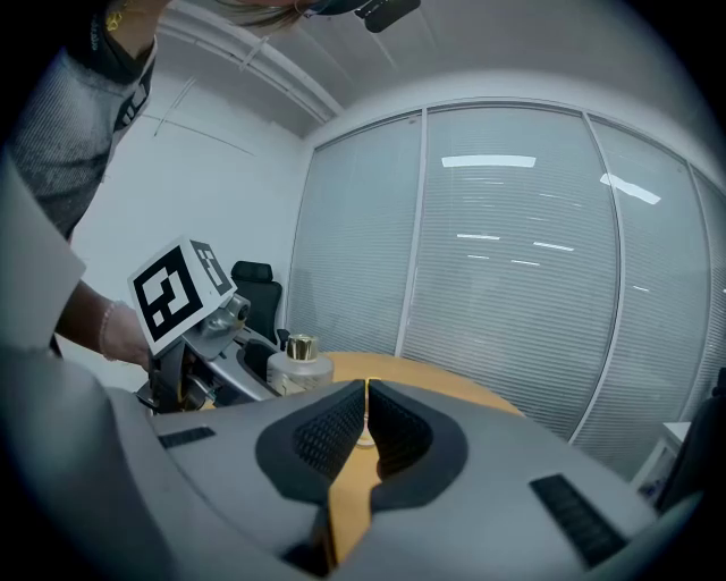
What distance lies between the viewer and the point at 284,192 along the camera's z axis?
1483 millimetres

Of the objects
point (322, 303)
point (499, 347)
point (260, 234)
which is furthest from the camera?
point (260, 234)

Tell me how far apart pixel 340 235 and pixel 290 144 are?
1.32m

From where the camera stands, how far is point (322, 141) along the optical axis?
1.31 metres

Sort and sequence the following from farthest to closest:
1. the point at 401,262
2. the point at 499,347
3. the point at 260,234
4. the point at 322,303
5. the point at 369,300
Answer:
the point at 260,234
the point at 322,303
the point at 369,300
the point at 401,262
the point at 499,347

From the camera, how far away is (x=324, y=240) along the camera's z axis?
1245 millimetres

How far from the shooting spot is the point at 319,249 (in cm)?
127.4

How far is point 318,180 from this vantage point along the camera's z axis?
1.33m

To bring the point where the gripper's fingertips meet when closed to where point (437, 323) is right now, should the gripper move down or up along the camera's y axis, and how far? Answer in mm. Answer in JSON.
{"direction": "down", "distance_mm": 117}

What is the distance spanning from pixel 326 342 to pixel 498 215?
1.31 meters

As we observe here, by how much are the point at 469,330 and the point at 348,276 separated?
768mm

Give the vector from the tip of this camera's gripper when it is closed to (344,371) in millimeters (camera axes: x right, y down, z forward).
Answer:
(-76, 273, 539)

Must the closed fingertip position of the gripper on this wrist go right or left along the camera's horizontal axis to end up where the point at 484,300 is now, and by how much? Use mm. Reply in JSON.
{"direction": "right", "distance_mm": 558}

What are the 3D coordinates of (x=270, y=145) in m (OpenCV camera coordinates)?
(-0.917, -1.400, 1.251)

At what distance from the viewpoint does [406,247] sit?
917 millimetres

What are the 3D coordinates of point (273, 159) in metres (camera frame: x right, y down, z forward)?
(-0.887, -1.272, 1.320)

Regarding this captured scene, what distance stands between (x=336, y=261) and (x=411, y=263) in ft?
1.75

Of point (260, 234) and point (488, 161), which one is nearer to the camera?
point (488, 161)

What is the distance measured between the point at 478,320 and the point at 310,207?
146.6 centimetres

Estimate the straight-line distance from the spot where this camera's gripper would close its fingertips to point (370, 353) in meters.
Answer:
0.81

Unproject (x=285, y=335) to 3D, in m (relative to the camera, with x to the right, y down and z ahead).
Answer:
(-0.563, 0.320, 1.130)

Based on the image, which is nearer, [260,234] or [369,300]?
[369,300]

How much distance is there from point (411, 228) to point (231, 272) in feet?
4.57

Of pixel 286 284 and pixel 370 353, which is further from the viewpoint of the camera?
pixel 286 284

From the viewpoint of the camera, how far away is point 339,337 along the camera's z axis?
3.773 feet

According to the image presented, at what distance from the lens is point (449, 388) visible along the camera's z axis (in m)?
0.59

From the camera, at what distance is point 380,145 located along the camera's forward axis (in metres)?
1.01
